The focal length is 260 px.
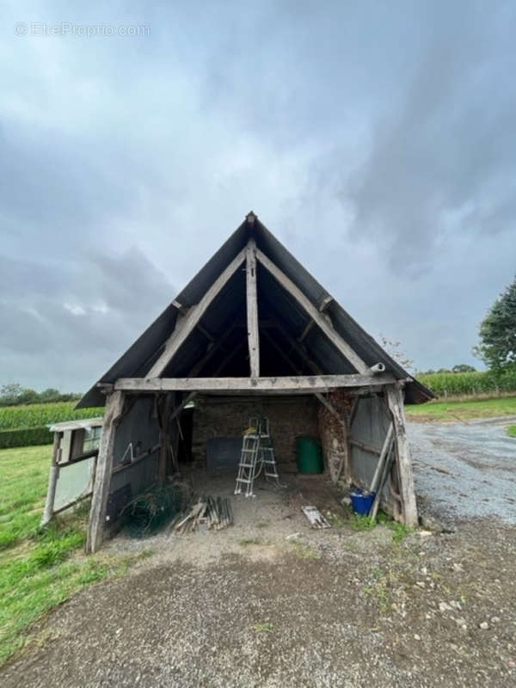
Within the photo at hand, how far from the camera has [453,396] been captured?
24016 mm

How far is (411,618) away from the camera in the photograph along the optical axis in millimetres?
2553

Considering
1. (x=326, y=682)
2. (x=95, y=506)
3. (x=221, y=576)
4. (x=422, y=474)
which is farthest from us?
(x=422, y=474)

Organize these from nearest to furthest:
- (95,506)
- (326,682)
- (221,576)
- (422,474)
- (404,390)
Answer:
(326,682) < (221,576) < (95,506) < (404,390) < (422,474)

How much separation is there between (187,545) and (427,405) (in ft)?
82.3

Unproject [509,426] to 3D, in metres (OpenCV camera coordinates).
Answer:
(12.69, 4.19, 13.37)

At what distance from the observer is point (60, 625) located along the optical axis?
2625 mm

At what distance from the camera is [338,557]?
3.59 meters

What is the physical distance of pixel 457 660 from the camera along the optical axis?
6.98ft

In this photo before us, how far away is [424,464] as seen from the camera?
819 cm

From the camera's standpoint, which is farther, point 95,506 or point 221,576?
point 95,506

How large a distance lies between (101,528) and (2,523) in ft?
9.17

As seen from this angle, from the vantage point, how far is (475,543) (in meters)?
3.79

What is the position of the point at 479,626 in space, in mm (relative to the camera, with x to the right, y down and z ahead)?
(2041, 2604, 2441)

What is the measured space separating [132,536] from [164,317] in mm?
3661

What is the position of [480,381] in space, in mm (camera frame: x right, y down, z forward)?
(20468, 3444, 24391)

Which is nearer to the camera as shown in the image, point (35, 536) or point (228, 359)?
point (35, 536)

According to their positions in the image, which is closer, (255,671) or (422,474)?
(255,671)

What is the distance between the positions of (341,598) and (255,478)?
5140 millimetres

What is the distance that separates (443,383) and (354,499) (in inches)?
1003

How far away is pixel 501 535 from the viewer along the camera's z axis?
4.00 m

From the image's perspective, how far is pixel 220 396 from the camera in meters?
9.16

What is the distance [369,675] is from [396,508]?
297 cm
